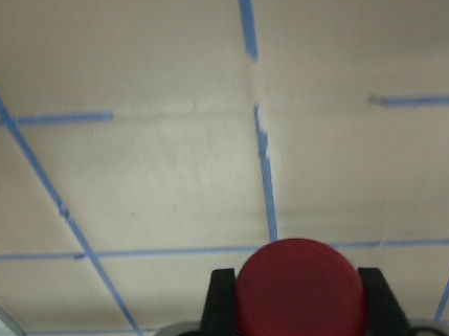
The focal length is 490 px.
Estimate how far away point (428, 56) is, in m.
0.409
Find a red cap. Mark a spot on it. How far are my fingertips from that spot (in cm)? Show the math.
Where the fingertips would meet: pixel (294, 296), depth ≈ 16.0 cm
Red cap: pixel (301, 321), depth ≈ 12.7 cm
Forward = object depth - fingertip depth = 12.7 - 16.0 = -3.3 cm
Right of the fingertips ≈ -0.1 cm
Down from the fingertips ≈ -0.5 cm
Distance = sqrt(forward^2 + right^2 + down^2) = sqrt((-3.3)^2 + (-0.1)^2 + (-0.5)^2) = 3.3 cm
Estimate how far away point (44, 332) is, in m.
0.798
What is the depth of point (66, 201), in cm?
55.1
